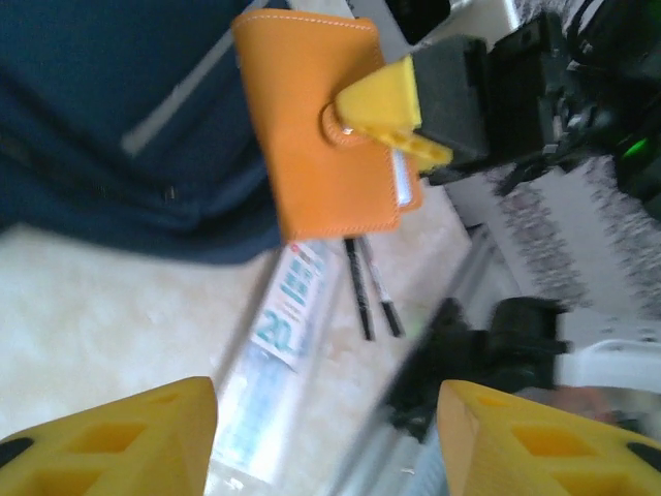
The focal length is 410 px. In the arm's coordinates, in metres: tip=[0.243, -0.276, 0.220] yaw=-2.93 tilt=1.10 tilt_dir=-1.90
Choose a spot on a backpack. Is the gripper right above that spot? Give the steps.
Backpack: pixel (104, 123)
Going straight down, the gripper lands at: (65, 415)
Offset right in the image ≈ -0.031 m, after correcting for the viewing angle (in raw pixels, the point is right of the landing spot)
Offset up in the image ≈ 0.156 m
Image right, in the arm's axes = (cos(yaw), sin(yaw)) = (cos(-2.93), sin(-2.93)) = (-0.978, -0.210)
Image up, in the arm's axes = (-sin(yaw), cos(yaw)) = (0.210, -0.978)
Move = offset right × image right + offset up × image up = -0.031 × (-0.978, -0.210) + 0.156 × (0.210, -0.978) = (0.063, -0.146) m
New position = tip + move = (0.243, -0.276) + (0.063, -0.146) = (0.306, -0.422) m
Distance to move = √(0.063² + (-0.146)²) = 0.159 m
Lined up (within 0.02 m)? 0.159 ≥ 0.02, so no
